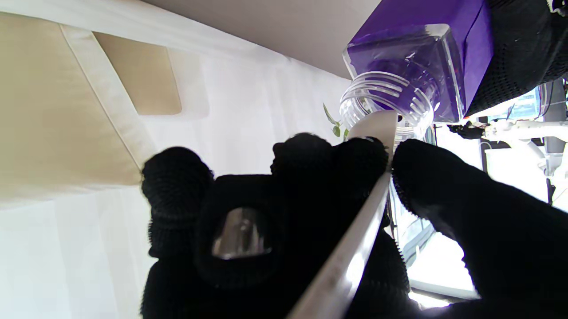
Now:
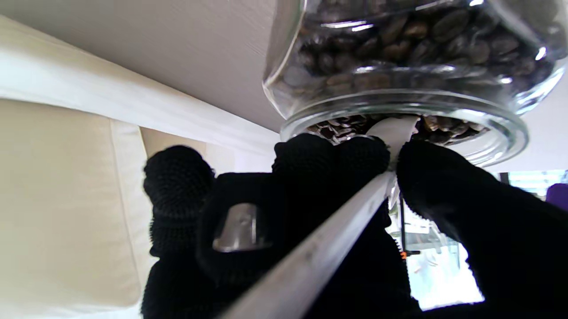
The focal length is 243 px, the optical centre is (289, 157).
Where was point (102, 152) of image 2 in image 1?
[64, 56]
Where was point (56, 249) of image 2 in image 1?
[52, 141]
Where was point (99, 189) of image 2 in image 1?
[73, 91]
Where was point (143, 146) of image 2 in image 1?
[103, 50]
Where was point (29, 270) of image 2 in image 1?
[34, 157]
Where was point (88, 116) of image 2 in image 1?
[37, 19]
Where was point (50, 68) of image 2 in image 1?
out of view
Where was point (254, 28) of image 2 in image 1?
out of view
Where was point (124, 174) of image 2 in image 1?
[92, 78]
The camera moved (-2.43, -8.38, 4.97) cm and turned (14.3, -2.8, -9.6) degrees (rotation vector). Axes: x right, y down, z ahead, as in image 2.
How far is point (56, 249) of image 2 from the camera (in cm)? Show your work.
Match in image 1: (52, 141)
Lens distortion: small
With the camera's turn undone = (52, 141) rotated by (-14.3, 2.8, 9.6) degrees = (76, 164)
Disparity in y = 164 - 249 = -85 px
Pixels from centre = 164 - 157 = 7 px
Depth = (focal length × move down - pixels from centre × move ahead) / disparity = (243 × (-8.38) - 7 × 4.97) / (-85) = (-2036.34 - 34.79) / (-85) = -2071.13 / (-85) = 24.4 cm
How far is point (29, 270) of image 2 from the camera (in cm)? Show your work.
Match in image 1: (34, 157)
Lens distortion: too large to triangulate
Depth ≈ 21.8 cm
